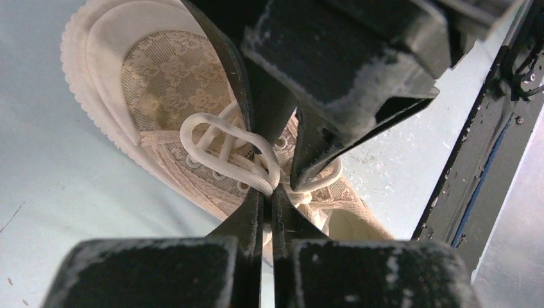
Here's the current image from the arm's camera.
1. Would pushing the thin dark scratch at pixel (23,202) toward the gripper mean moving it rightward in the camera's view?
Yes.
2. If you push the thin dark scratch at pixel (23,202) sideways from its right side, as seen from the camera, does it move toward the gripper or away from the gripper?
Away from the gripper.
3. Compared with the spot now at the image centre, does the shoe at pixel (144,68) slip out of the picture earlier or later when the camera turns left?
Later.
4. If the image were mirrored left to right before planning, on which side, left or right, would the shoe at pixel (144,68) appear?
Right.
